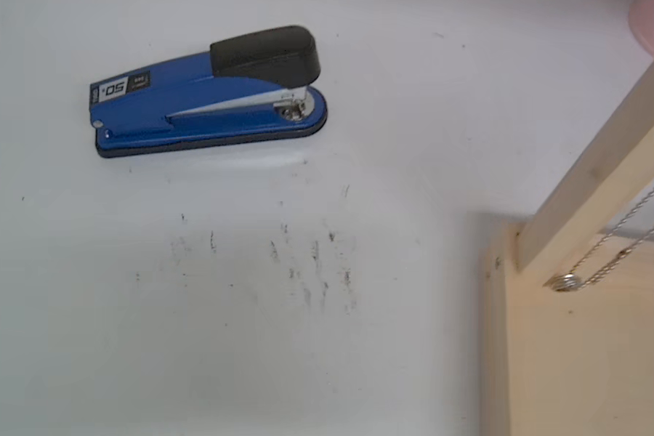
Q: From end to end, how long is the blue stapler @ (233, 93)? Roughly is fine. Answer in a sentence.
A: The real-world length of the blue stapler @ (233, 93) comes to approximately 6 inches.
